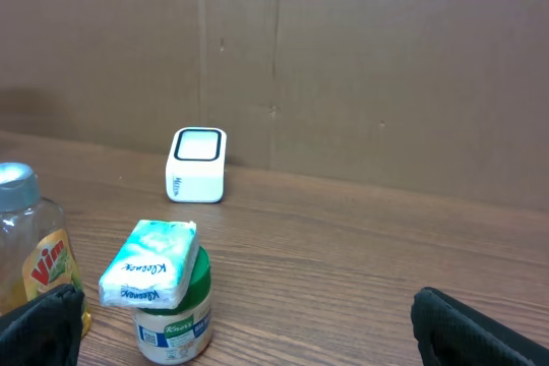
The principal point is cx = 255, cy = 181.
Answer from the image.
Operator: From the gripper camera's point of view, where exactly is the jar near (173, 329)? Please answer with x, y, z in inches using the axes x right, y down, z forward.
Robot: -2.5, 4.4, 9.8
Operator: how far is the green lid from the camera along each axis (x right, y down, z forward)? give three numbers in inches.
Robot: -1.7, 3.3, 9.9
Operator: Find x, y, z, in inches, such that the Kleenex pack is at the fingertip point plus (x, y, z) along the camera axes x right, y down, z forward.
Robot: -2.7, 1.1, 4.6
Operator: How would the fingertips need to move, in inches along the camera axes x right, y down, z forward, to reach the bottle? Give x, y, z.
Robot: -6.5, 0.7, 5.6
